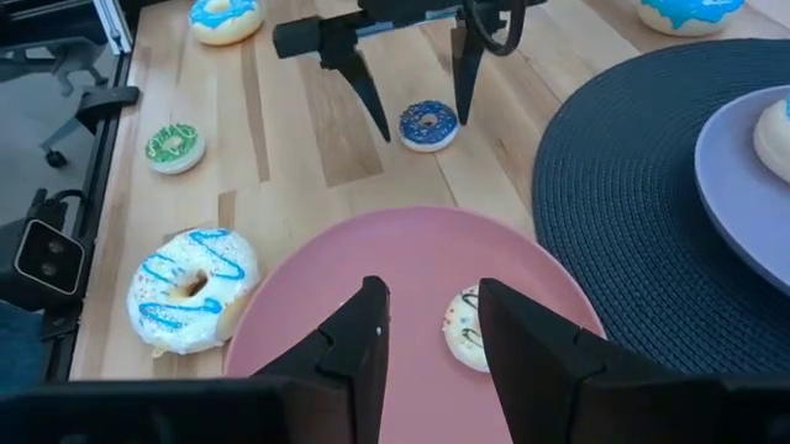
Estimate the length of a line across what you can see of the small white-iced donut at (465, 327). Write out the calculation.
True span ~ 4.0 cm
Opposite edges: (458, 294), (467, 366)
Apparent span = sqrt((467 - 458)**2 + (366 - 294)**2) = 73 px
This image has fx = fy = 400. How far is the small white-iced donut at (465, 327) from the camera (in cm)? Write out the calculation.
Distance = focal length * true span / apparent span = 400 * 4.0 / 73 = 21.9 cm
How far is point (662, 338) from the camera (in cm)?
22.2
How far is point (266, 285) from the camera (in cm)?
23.5
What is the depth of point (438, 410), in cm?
21.2
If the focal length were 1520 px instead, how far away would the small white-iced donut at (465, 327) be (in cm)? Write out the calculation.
Distance = focal length * true span / apparent span = 1520 * 4.0 / 73 = 83.3 cm
